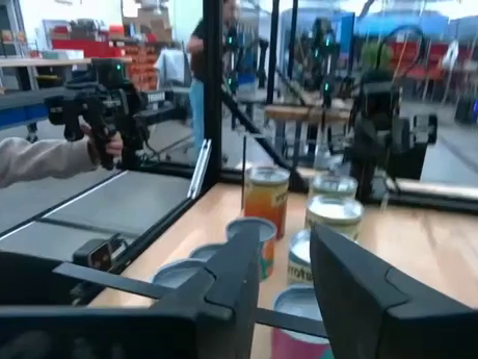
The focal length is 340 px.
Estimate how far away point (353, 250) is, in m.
0.085
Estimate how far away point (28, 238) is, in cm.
202.4
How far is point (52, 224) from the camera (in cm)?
220.3
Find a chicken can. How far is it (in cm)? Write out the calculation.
Position in the image: (267, 180)
Edge pixels: (244, 200), (286, 203)
Apparent span = √((286 - 244)² + (203 - 200)²) = 42 px
Physical span ≈ 6.1 cm
Distance from the camera = focal length × physical span / apparent span = 340 × 6.1 / 42 = 49.4 cm
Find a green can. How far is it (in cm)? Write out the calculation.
Position in the image: (336, 212)
Edge pixels: (306, 208), (360, 221)
Apparent span = √((360 - 306)² + (221 - 208)²) = 56 px
Physical span ≈ 6.2 cm
Distance from the camera = focal length × physical span / apparent span = 340 × 6.2 / 56 = 37.6 cm
